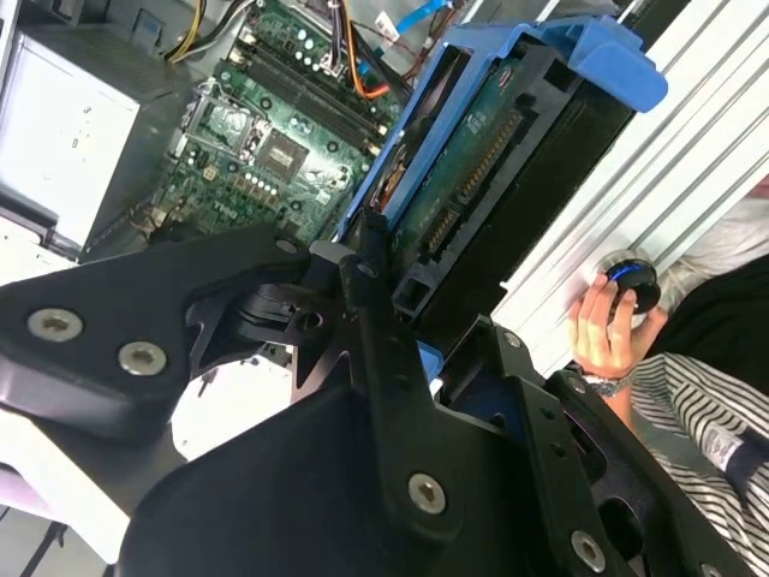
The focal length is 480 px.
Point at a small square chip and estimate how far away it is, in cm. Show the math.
Pixel: (281, 155)
Edge pixels: (263, 144), (299, 168)
Apparent size = sqrt((299 - 263)**2 + (168 - 144)**2) = 43 px
Real size ~ 4.2 cm
Depth = focal length * real size / apparent size = 480 * 4.2 / 43 = 46.9 cm
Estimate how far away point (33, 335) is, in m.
0.062
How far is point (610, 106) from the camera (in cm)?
10.4
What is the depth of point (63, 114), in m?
0.326
